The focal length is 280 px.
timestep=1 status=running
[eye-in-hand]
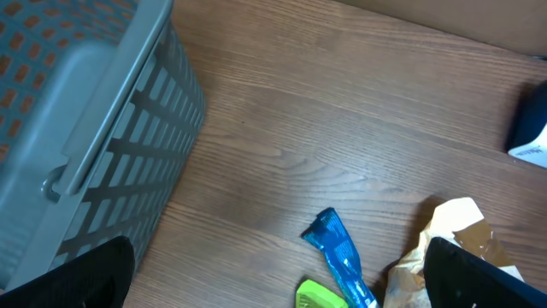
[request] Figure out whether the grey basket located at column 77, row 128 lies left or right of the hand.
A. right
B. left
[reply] B
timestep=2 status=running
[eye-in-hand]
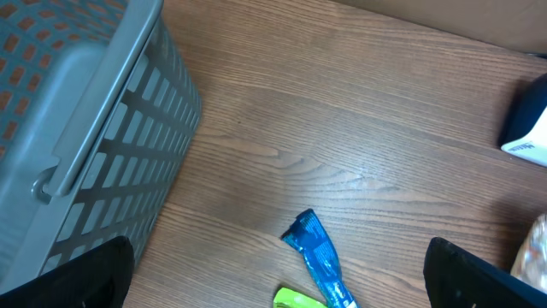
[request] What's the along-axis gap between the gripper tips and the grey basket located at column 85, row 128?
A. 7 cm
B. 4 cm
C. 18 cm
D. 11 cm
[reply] A
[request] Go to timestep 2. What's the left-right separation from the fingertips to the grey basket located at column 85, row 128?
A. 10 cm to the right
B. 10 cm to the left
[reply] B
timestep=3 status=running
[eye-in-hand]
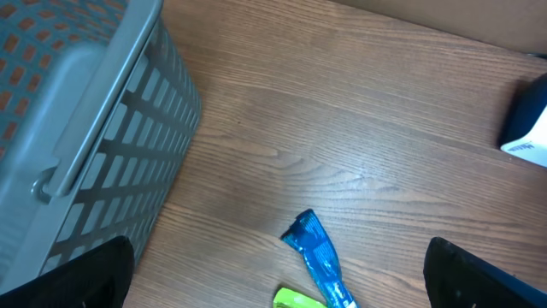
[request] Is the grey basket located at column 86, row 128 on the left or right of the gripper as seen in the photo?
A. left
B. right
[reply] A
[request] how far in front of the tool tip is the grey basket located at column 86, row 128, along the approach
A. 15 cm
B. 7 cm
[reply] B
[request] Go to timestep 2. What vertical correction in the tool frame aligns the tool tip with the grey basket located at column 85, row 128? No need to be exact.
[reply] 2 cm up
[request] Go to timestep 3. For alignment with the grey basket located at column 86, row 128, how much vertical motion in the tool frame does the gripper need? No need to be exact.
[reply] 2 cm up
